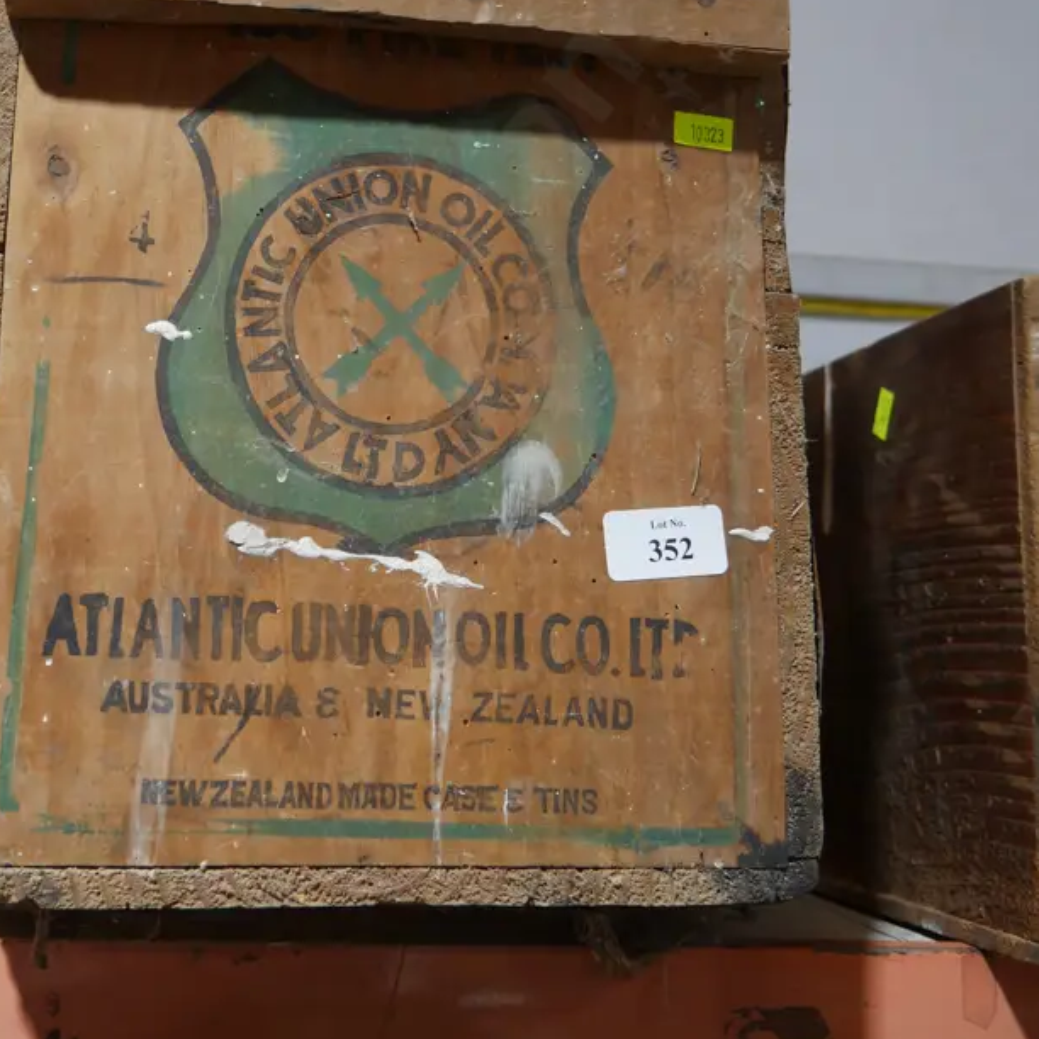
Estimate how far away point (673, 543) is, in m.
0.43
